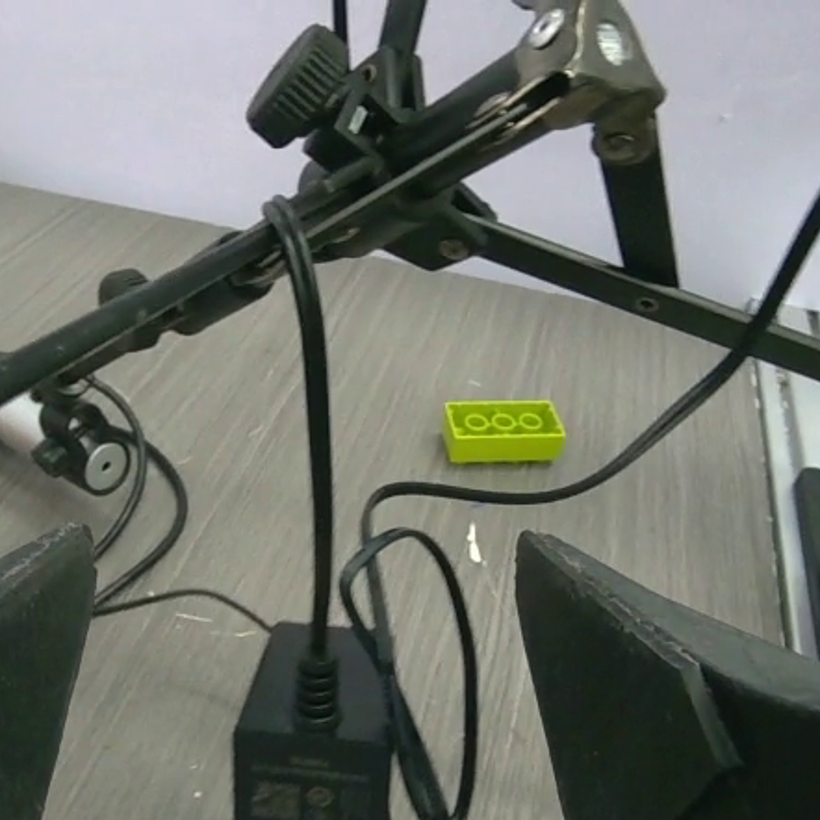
**What is the projected distance from the fingertips to the green brick along the approach direction?**
About 221mm

**lateral offset of the green brick from the gripper fingers?**
104mm to the right

